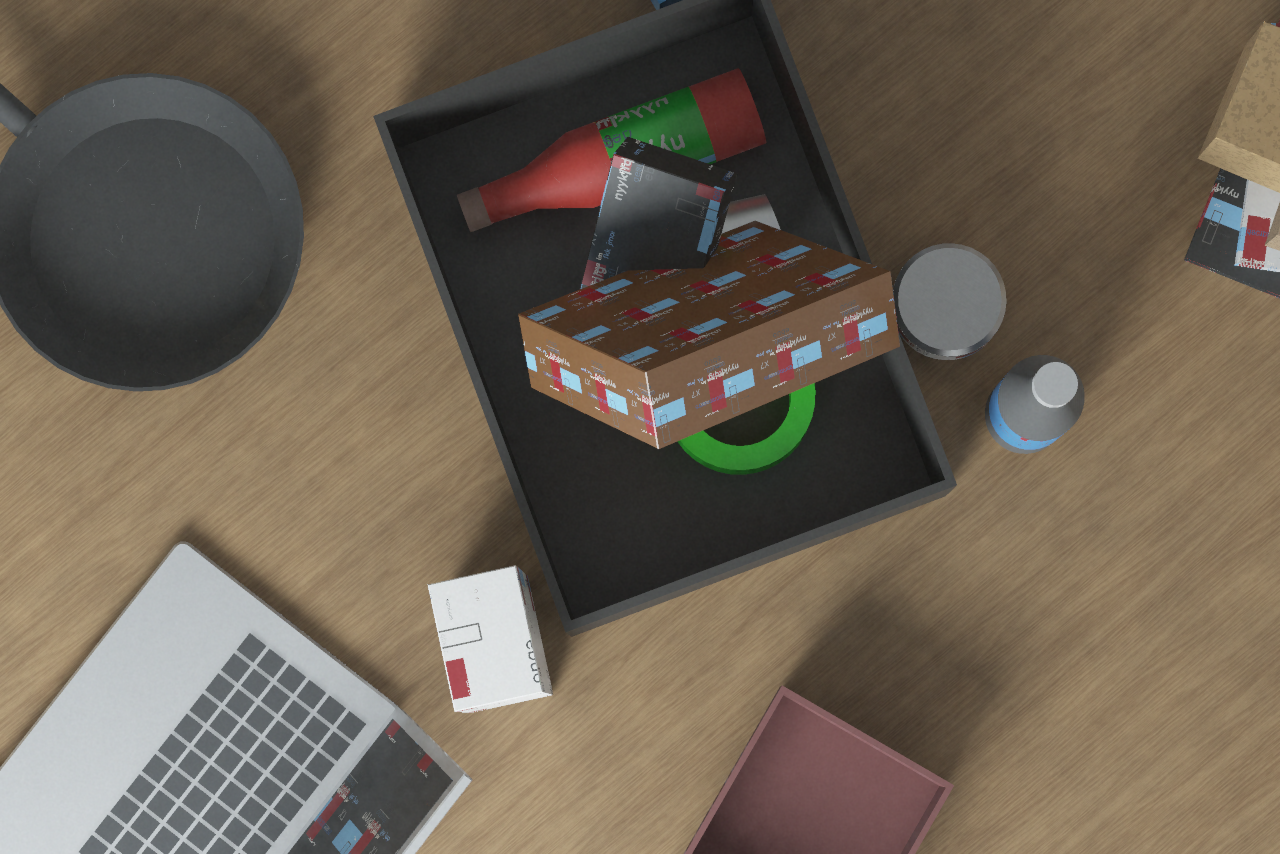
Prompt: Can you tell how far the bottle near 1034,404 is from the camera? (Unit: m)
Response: Around 2.43 m.

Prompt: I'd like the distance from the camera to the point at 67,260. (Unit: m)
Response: About 2.64 m from the camera.

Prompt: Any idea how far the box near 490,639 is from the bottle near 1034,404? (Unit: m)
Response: About 0.41 m, straight-line.

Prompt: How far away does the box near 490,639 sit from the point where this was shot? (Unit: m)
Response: Around 2.44 m.

